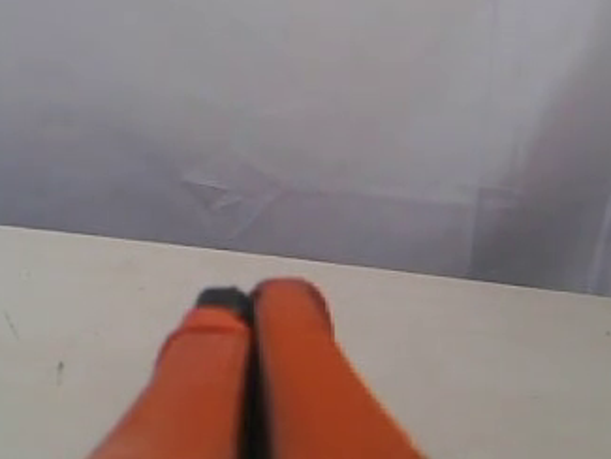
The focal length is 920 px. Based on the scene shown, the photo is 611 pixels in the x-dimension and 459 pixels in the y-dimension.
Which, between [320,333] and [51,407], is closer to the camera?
[320,333]

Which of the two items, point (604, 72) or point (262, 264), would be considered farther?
point (604, 72)

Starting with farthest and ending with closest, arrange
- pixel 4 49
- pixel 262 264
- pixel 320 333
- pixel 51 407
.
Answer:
pixel 4 49, pixel 262 264, pixel 51 407, pixel 320 333

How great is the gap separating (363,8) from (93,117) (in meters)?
0.256

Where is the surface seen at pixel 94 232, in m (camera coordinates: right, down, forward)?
(-0.193, 0.003, 0.846)

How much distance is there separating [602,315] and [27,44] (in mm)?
513

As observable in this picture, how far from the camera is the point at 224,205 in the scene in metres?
0.838

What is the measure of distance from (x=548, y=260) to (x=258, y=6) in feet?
1.157

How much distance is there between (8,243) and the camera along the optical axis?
2.212 ft

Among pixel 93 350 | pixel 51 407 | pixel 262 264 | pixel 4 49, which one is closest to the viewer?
pixel 51 407

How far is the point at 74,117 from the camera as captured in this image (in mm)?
805

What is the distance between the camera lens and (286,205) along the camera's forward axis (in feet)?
2.750

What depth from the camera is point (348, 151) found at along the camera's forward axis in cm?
82.0

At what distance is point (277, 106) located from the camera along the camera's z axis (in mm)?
803

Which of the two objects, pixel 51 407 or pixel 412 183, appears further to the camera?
pixel 412 183

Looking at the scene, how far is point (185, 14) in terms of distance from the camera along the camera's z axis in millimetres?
771

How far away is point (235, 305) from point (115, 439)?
31mm

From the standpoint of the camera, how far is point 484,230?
85.5cm

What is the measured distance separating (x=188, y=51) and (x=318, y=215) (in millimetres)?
188

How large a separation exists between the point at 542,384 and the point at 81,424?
288 millimetres

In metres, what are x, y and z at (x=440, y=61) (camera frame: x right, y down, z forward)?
(0.117, -0.145, 0.793)

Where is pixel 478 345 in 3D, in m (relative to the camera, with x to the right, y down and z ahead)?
(0.115, 0.076, 0.645)

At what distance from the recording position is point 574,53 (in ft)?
2.615
